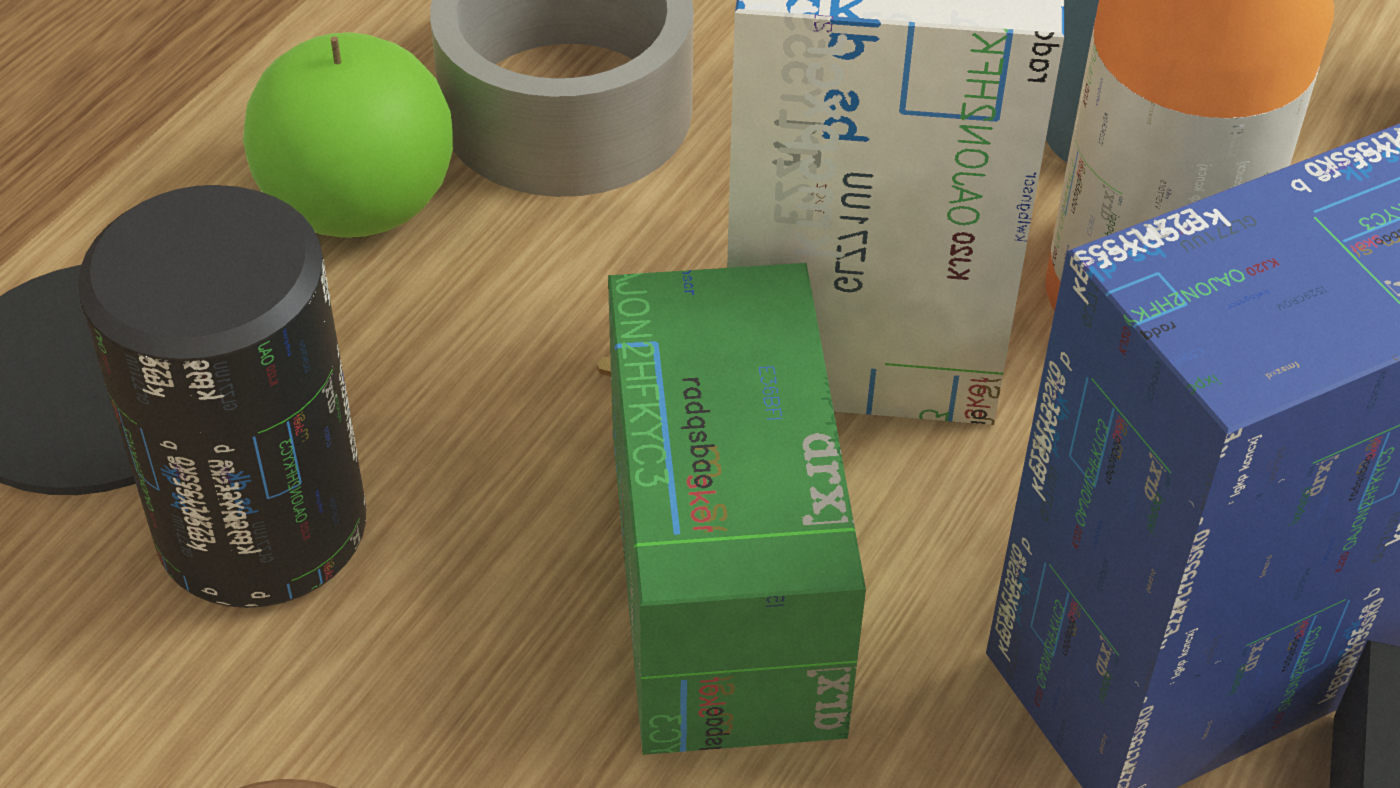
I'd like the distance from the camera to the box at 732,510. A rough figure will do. 58 centimetres
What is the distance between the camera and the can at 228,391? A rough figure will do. 57 centimetres
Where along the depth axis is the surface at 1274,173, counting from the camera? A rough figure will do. 53 centimetres
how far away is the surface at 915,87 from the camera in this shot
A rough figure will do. 60 centimetres
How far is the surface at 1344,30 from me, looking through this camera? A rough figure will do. 84 centimetres
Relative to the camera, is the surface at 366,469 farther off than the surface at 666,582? Yes
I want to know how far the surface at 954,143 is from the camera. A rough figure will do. 61 centimetres
